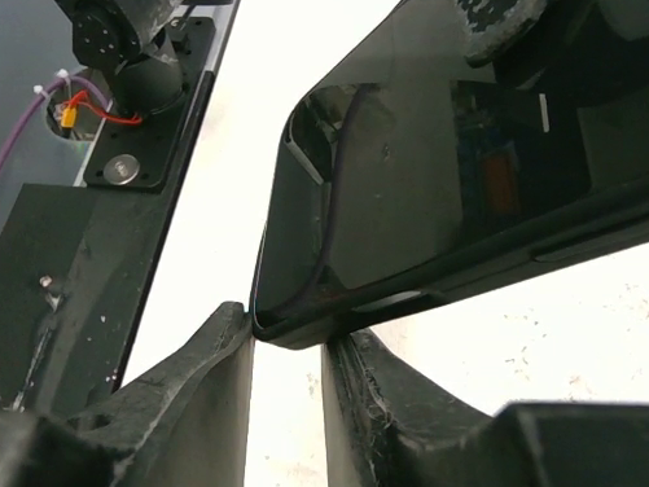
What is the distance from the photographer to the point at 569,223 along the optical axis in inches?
3.00

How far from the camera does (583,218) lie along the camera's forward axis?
7.5cm

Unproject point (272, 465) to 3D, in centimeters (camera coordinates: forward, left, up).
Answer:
(34.0, 3.2, -13.6)

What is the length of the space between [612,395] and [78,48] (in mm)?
433

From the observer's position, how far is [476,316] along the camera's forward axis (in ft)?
1.24

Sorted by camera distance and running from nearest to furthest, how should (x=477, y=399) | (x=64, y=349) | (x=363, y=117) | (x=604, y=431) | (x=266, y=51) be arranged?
1. (x=604, y=431)
2. (x=363, y=117)
3. (x=477, y=399)
4. (x=64, y=349)
5. (x=266, y=51)

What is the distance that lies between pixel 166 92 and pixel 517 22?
1.394 ft

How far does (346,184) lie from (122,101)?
39.2cm

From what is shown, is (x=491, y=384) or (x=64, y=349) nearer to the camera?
(x=491, y=384)

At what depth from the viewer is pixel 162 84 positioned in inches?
18.05

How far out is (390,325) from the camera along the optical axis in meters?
0.38

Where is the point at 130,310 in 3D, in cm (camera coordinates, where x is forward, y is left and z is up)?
(39.7, 14.0, -4.8)

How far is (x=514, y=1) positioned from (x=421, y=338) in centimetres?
30.7

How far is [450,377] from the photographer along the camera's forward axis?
0.36 meters

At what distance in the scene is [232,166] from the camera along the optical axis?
459mm

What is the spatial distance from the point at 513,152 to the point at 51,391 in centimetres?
37.4

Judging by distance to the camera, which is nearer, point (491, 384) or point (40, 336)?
point (491, 384)

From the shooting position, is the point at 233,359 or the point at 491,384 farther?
the point at 491,384

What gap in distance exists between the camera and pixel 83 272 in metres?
0.41

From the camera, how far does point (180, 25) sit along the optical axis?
0.53 m

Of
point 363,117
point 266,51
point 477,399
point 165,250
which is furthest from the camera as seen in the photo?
point 266,51

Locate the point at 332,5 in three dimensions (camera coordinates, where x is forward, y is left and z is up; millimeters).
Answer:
(548, -7, 230)

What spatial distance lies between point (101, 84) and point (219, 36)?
0.12 metres
